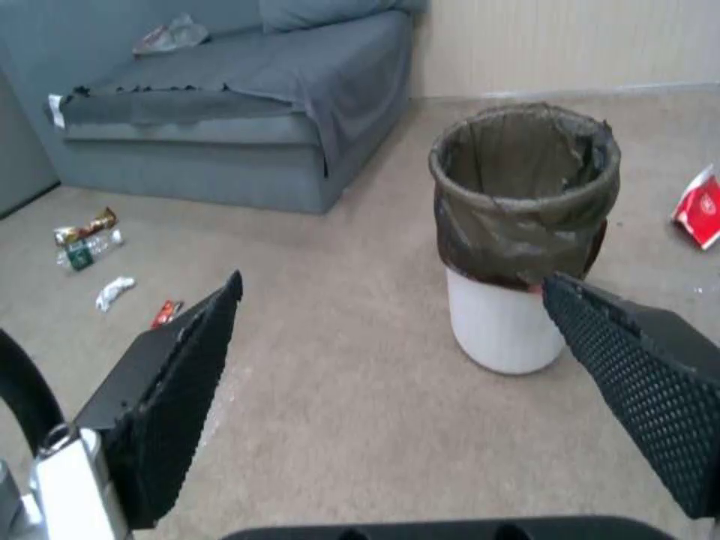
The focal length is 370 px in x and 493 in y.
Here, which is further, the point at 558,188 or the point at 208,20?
the point at 208,20

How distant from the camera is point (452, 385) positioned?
605 millimetres

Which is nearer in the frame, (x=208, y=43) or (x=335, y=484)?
(x=335, y=484)

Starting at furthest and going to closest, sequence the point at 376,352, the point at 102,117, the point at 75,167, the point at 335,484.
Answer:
the point at 75,167 → the point at 102,117 → the point at 376,352 → the point at 335,484

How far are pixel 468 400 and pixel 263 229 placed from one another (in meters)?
0.732

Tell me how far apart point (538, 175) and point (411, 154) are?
0.701 metres

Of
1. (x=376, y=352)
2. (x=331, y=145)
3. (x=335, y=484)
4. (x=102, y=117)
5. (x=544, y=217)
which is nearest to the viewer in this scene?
(x=544, y=217)

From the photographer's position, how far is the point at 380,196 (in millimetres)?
1109

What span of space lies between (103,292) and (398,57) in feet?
3.598

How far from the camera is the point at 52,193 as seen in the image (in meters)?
1.592

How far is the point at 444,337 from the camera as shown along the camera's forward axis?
68.1 centimetres

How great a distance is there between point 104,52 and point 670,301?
6.897 ft

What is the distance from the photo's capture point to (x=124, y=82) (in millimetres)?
1306

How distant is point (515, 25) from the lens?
137.4 centimetres

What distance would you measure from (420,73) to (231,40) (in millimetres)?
826

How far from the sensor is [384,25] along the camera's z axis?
1.279m

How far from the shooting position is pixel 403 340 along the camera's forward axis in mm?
692

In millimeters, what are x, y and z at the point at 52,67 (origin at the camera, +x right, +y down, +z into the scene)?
(-1253, -627, 1467)

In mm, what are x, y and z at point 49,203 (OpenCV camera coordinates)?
(-1309, -221, 1518)

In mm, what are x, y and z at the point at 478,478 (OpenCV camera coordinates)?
(161, 209, 499)

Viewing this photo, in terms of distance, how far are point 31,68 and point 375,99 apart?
139.9 cm

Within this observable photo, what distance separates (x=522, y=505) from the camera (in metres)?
0.467

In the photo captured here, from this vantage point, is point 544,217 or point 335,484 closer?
point 544,217
